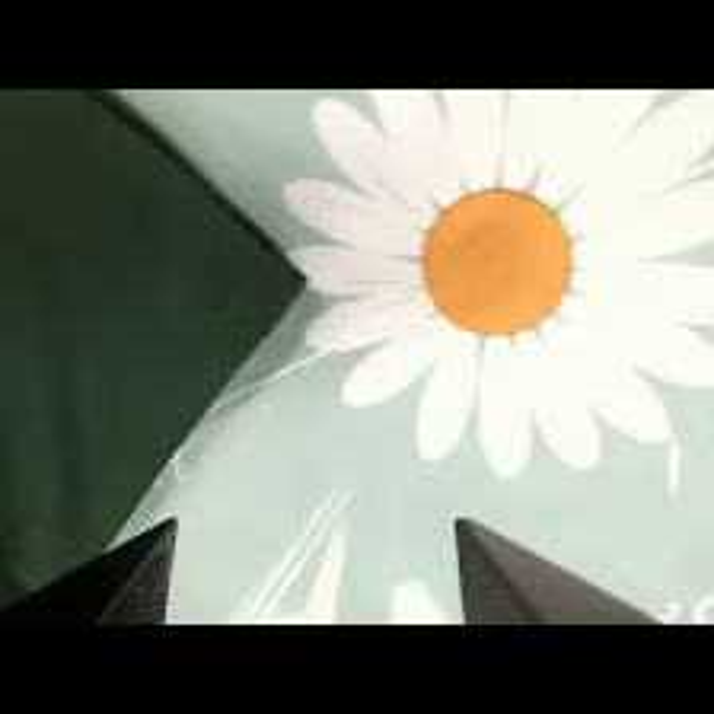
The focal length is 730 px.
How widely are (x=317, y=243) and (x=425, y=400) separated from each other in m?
0.056

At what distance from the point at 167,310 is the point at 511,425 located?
116 millimetres

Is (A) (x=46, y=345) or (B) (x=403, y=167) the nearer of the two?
(B) (x=403, y=167)

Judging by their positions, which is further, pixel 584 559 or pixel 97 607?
pixel 584 559

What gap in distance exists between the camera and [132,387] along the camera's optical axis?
261 mm

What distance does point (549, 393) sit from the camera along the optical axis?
0.204 metres

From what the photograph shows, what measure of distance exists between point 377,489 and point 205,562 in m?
0.086

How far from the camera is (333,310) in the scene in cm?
21.8

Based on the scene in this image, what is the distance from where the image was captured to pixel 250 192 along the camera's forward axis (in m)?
0.213

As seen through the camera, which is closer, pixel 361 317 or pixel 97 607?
pixel 97 607

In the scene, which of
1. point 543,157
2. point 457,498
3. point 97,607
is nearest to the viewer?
point 97,607

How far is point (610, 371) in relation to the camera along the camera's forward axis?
7.69 inches

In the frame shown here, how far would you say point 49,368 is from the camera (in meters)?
0.272

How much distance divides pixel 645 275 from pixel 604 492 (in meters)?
0.065

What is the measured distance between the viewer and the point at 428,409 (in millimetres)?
220

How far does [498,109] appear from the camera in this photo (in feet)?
0.585

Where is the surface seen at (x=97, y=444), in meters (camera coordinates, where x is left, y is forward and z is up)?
(0.081, 0.279, -0.018)

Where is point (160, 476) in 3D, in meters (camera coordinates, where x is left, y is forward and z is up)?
(0.056, 0.276, -0.030)

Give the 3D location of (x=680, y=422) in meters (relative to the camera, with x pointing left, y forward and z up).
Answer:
(-0.098, 0.195, -0.007)

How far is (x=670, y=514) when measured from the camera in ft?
0.679

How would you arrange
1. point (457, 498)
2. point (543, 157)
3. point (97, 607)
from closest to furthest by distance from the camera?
point (97, 607) → point (543, 157) → point (457, 498)

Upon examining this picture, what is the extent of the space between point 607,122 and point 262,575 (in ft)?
0.627

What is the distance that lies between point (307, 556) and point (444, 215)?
0.134m
